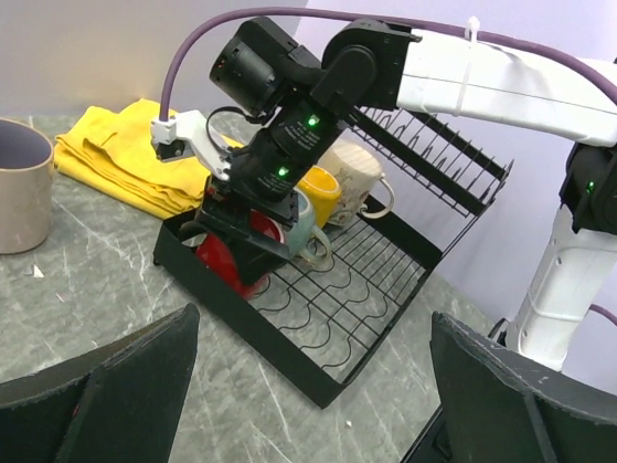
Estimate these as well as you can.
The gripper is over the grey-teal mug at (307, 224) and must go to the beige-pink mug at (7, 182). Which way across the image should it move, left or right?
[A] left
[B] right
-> A
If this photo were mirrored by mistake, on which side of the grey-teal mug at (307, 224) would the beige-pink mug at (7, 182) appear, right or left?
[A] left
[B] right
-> B
